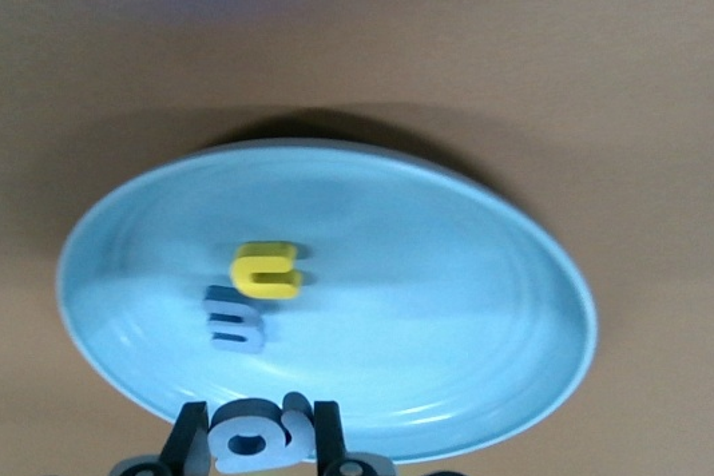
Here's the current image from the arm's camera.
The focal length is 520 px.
For this photo, is the blue plate at (440, 302) or the pale blue letter at (260, 435) closer to the camera? the pale blue letter
Is the yellow letter at (266, 272) small enough across to fit a 5 cm opening? yes
What's the z-distance of the yellow letter at (266, 272) from the camera in cm? 19.1 cm
